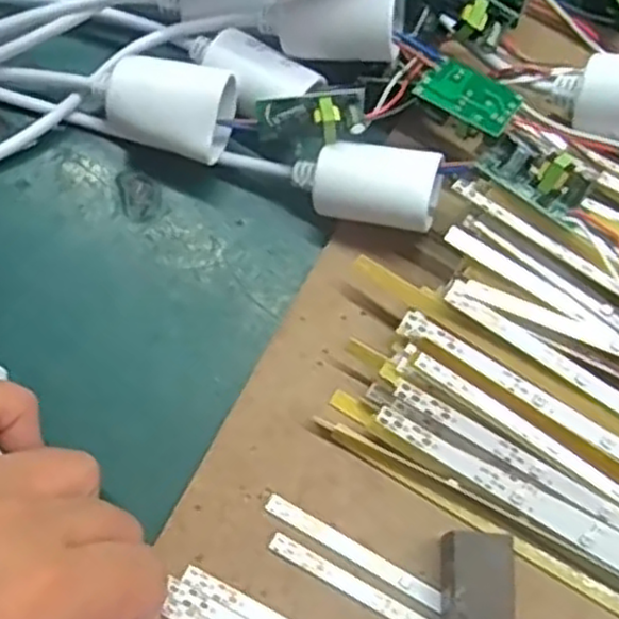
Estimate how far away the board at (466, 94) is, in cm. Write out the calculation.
Edge pixels: (423, 75), (511, 120)
Actual span ≈ 3.5 cm
Span in pixels = √((511 - 423)² + (120 - 75)²) = 99 px
Focal length ≈ 790 px
Depth = focal length · actual span / span in pixels = 790 · 3.5 / 99 = 27.9 cm
